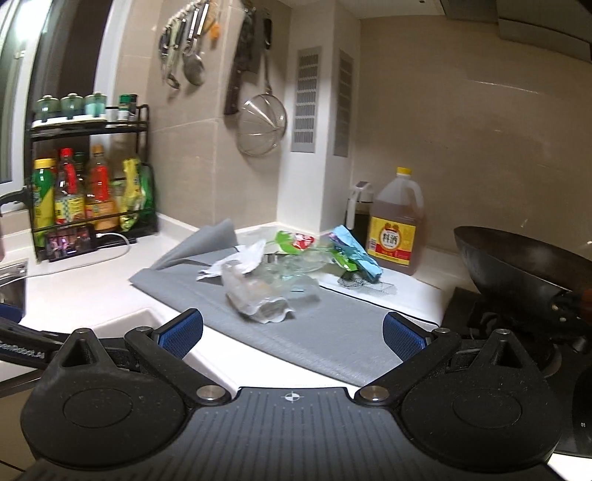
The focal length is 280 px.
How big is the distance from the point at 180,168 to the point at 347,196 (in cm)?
48.8

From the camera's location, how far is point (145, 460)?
0.032 metres

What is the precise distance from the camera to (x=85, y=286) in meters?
0.456

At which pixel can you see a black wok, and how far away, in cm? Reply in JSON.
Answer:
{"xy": [517, 270], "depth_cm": 24.5}

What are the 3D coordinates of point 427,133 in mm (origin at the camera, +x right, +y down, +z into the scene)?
(352, -298, 632)

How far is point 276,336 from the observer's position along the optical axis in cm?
36.9

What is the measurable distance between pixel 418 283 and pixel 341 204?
343mm

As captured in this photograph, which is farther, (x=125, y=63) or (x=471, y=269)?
(x=125, y=63)

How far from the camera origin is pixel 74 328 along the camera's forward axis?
32.7 centimetres

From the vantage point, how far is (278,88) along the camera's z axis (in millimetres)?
671

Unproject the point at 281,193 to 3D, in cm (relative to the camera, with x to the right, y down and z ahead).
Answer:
(-4.1, -15.3, 79.0)

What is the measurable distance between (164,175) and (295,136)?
0.413 meters

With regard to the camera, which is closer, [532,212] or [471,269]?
[471,269]

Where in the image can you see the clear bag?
(259,292)

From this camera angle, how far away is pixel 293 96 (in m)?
0.688

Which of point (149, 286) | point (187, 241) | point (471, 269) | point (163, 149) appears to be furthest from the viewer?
point (163, 149)

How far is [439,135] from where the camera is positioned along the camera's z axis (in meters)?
0.613

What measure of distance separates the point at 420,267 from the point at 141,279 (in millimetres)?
656

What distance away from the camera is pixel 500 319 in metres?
0.369
